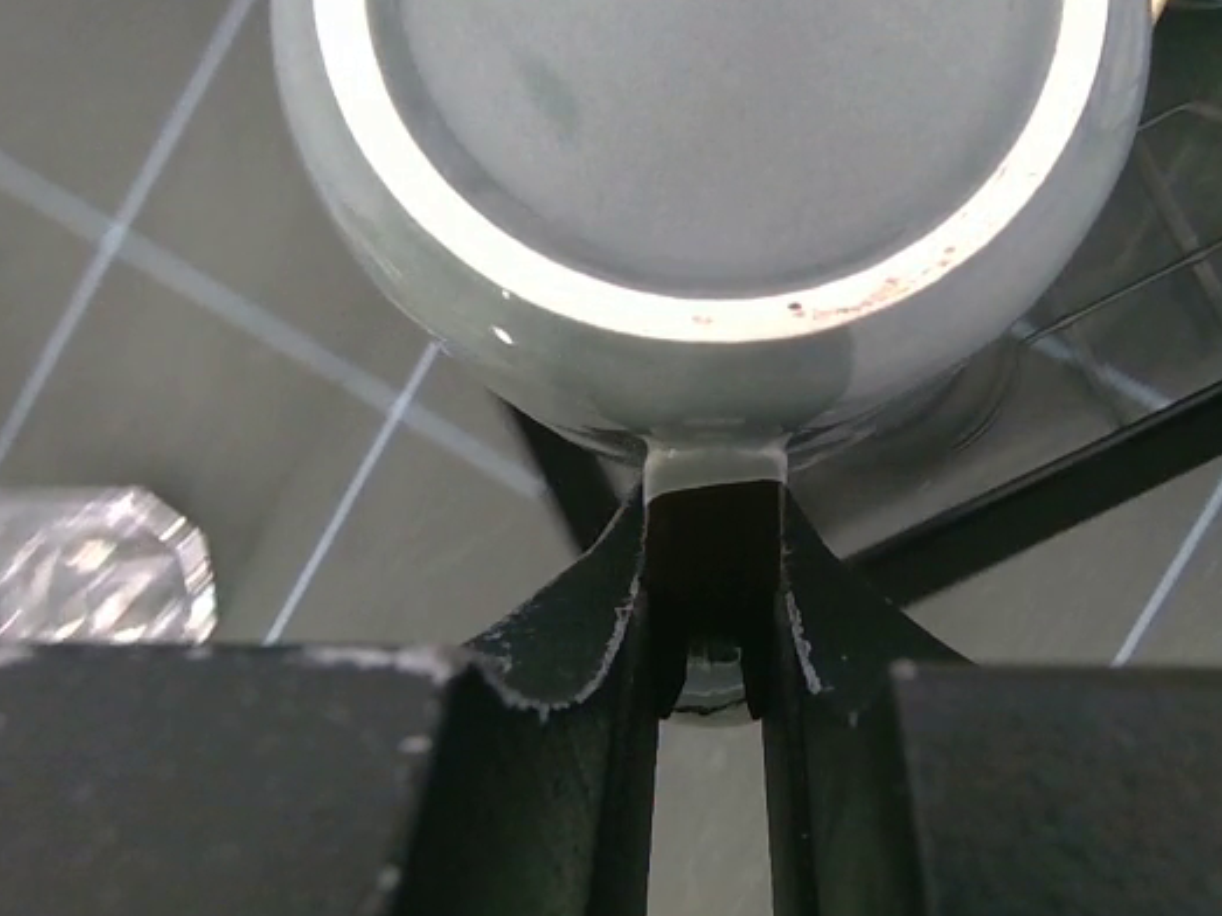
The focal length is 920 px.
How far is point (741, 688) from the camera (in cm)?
11.1
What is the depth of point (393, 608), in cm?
26.8
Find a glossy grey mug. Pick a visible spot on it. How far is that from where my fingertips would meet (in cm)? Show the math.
Where the fingertips would meet: at (712, 504), depth ~ 14.9 cm
Glossy grey mug: at (718, 132), depth ~ 8.5 cm
Ahead = object depth - fingertip depth = 8.5 - 14.9 = -6.4 cm
Right of the fingertips ~ 0.2 cm
Down from the fingertips ~ -4.2 cm
Distance = sqrt(ahead**2 + right**2 + down**2) = sqrt((-6.4)**2 + 0.2**2 + (-4.2)**2) = 7.7 cm
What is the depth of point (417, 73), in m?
0.083
